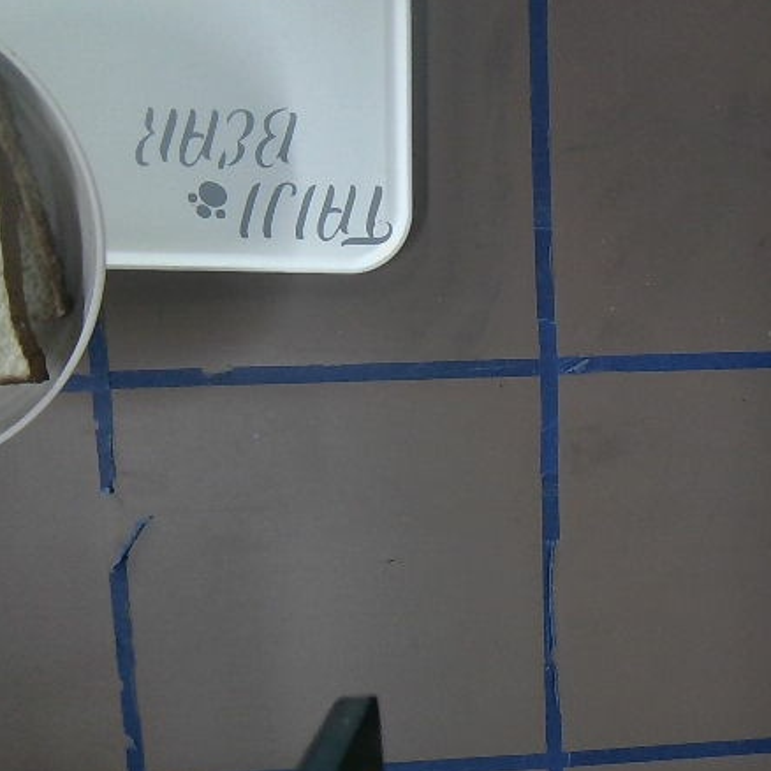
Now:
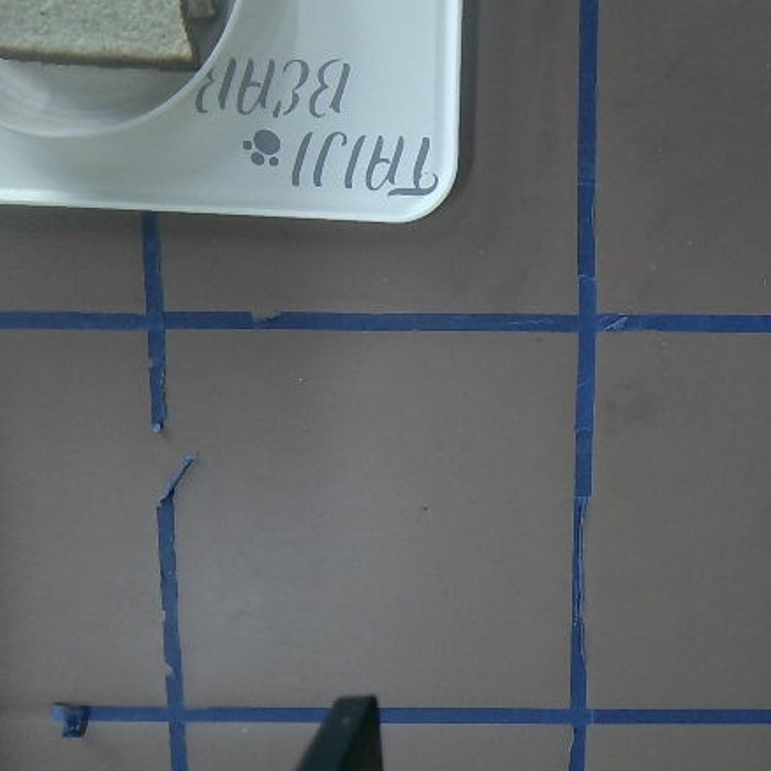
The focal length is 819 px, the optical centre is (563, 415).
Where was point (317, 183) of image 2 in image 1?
[267, 235]
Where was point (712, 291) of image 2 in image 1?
[671, 331]
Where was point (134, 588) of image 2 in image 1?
[88, 659]
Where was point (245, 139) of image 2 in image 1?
[190, 192]
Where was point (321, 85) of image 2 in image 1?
[267, 135]
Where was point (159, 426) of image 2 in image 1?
[109, 491]
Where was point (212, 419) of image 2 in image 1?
[164, 481]
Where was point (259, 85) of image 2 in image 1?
[202, 136]
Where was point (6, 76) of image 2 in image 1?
out of view
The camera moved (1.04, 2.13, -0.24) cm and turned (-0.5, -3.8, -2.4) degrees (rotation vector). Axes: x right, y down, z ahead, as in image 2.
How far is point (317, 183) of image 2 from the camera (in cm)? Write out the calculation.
In image 1: (267, 235)
Lens distortion: small
With the camera's turn undone = (267, 235) rotated by (0.5, 3.8, 2.4) degrees = (334, 220)
Shift in y = 220 - 183 = 37 px
Pixels from centre = 220 - 415 = -195 px
Depth = (focal length × move down - pixels from centre × move ahead) / shift = (819 × 2.13 - (-195) × (-0.24)) / 37 = (1744.47 - 46.8) / 37 = 1697.67 / 37 = 45.9 cm
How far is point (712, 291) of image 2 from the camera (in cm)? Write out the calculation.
In image 1: (671, 331)
Lens distortion: small
With the camera's turn undone = (671, 331) rotated by (0.5, 3.8, 2.4) degrees = (731, 329)
Shift in y = 329 - 291 = 38 px
Pixels from centre = 329 - 415 = -86 px
Depth = (focal length × move down - pixels from centre × move ahead) / shift = (819 × 2.13 - (-86) × (-0.24)) / 38 = (1744.47 - 20.64) / 38 = 1723.83 / 38 = 45.4 cm
